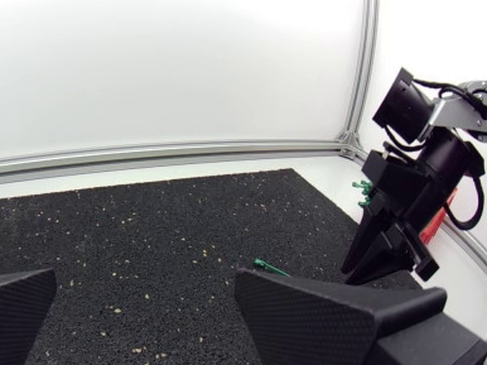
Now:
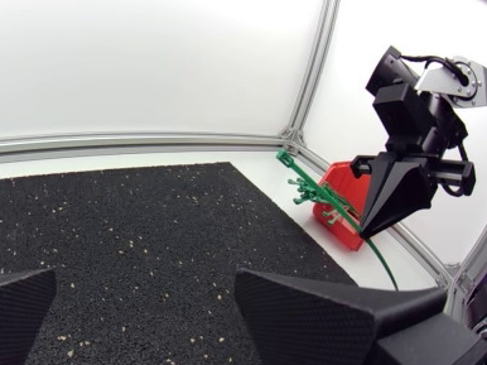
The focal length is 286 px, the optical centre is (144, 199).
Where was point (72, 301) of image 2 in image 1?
[147, 312]
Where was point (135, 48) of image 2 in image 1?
[192, 57]
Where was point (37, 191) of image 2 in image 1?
[104, 202]
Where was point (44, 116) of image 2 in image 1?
[105, 128]
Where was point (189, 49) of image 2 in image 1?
[244, 56]
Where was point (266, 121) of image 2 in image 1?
[322, 126]
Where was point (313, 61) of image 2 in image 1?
[362, 60]
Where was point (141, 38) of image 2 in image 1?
[197, 46]
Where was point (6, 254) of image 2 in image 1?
[76, 266]
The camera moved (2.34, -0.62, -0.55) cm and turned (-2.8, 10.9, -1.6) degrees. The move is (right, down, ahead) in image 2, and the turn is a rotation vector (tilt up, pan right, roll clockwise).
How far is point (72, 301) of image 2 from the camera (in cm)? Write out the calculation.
Same point in image 1: (147, 312)
Lens distortion: too large to triangulate
Depth by eye: about 28.2 cm
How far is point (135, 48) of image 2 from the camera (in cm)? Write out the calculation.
Same point in image 1: (192, 57)
Lens distortion: too large to triangulate
Depth by eye: about 53.1 cm
